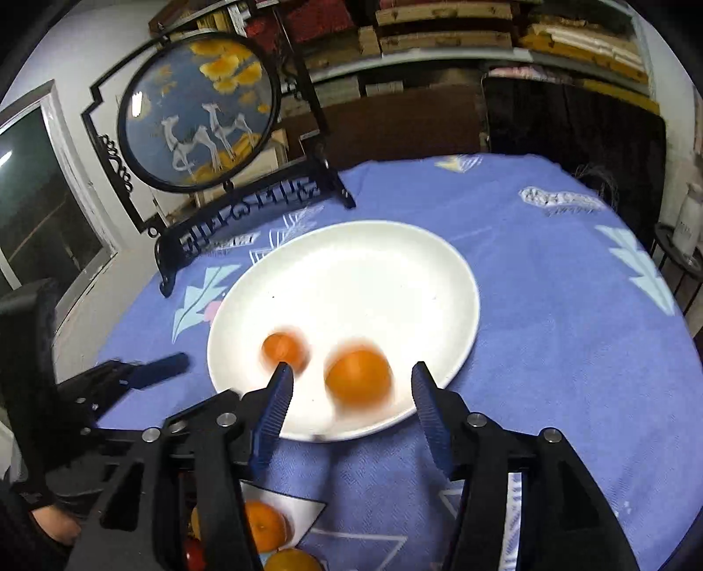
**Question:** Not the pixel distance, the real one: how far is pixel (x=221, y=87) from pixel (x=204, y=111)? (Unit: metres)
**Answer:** 0.050 m

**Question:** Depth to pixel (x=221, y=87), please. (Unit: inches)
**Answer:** 11.9 in

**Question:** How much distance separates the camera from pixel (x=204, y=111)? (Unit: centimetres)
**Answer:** 31.8 cm

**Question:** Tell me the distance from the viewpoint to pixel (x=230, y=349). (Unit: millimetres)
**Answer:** 245 mm

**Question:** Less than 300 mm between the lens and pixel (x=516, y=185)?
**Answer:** No

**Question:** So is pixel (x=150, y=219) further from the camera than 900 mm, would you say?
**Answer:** No

